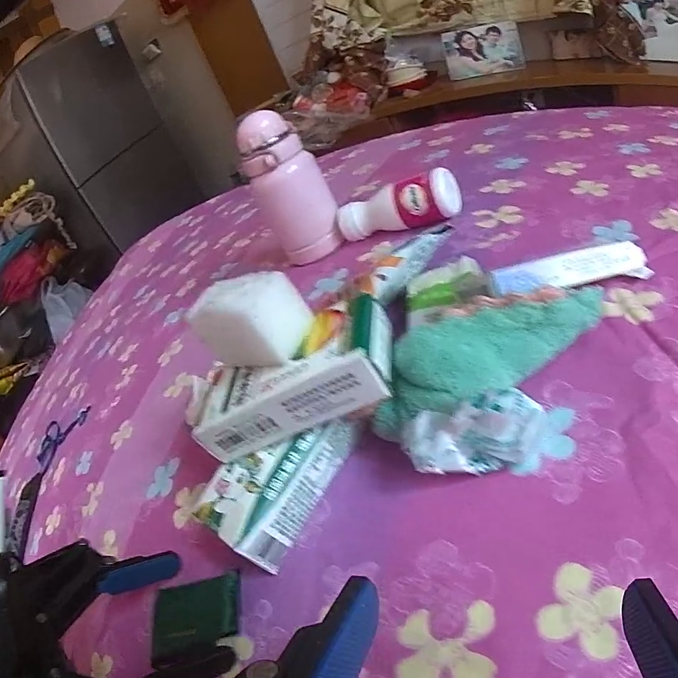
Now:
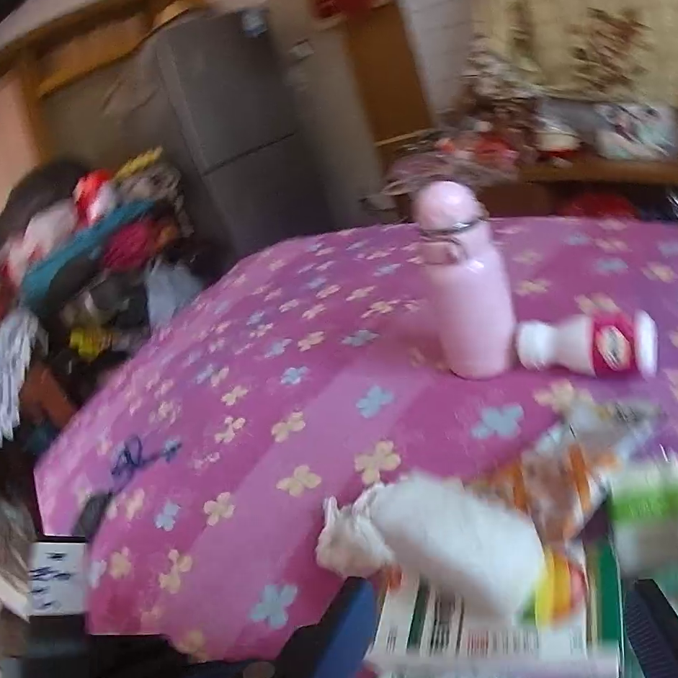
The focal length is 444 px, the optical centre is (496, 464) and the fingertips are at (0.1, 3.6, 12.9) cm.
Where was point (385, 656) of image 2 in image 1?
[204, 428]
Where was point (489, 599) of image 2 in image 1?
[263, 340]
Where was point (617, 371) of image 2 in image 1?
[422, 216]
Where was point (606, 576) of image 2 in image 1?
[361, 309]
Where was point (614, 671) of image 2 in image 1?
[366, 365]
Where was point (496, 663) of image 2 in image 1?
[277, 390]
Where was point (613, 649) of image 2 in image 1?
[359, 350]
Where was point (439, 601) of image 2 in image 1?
[244, 373]
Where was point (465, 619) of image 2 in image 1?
[260, 375]
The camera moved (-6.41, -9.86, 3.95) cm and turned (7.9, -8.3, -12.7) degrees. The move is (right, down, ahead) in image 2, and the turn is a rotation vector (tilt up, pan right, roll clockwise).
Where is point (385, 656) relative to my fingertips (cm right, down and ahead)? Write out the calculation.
Same point in image 1: (204, 428)
Lens distortion: too large to triangulate
Estimated depth: about 16.5 cm
Right of the camera: about -4.5 cm
Down from the camera: about 7.8 cm
Offset = (right, down, depth) - fingertips = (-4.5, 7.8, 16.5) - (0.1, 3.6, 12.9) = (-4.6, 4.2, 3.6) cm
Between the fingers? no
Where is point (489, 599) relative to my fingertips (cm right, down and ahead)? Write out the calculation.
Same point in image 1: (263, 340)
Lens distortion: too large to triangulate
Estimated depth: about 15.6 cm
Right of the camera: about -0.2 cm
Down from the camera: about 4.9 cm
Offset = (right, down, depth) - fingertips = (-0.2, 4.9, 15.6) - (0.1, 3.6, 12.9) = (-0.3, 1.3, 2.7) cm
Between the fingers? no
